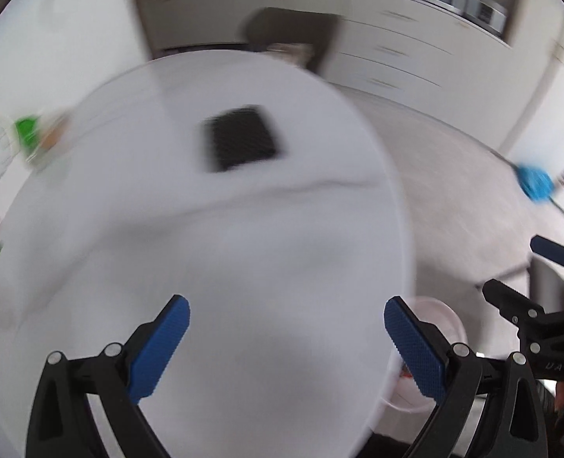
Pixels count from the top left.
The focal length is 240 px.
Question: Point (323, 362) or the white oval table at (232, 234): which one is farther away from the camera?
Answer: The white oval table at (232, 234) lies farther out.

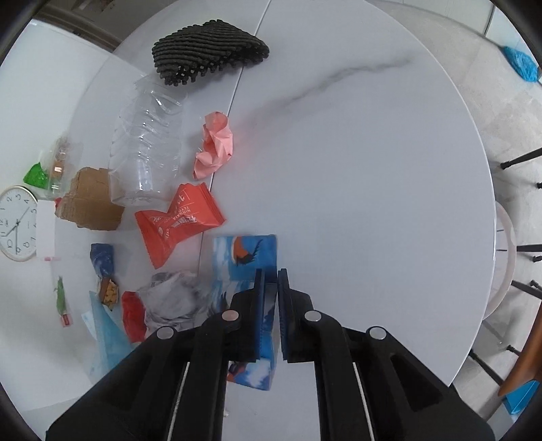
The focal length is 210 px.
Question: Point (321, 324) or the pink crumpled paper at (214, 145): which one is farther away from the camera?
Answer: The pink crumpled paper at (214, 145) lies farther out.

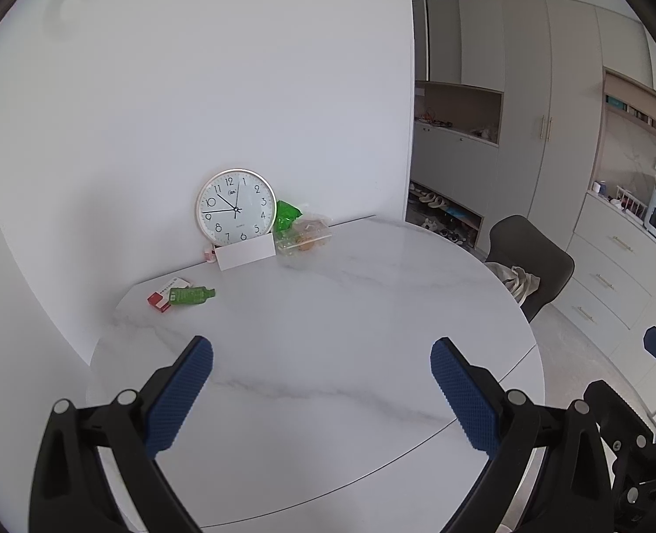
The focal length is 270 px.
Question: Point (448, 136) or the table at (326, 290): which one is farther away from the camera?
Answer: Point (448, 136) lies farther out.

